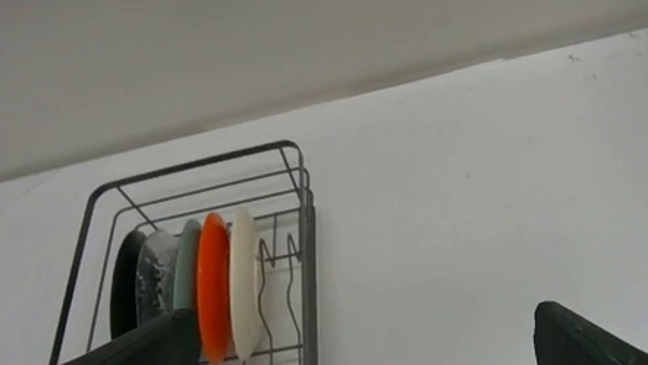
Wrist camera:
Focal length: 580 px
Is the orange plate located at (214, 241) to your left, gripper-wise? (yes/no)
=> yes
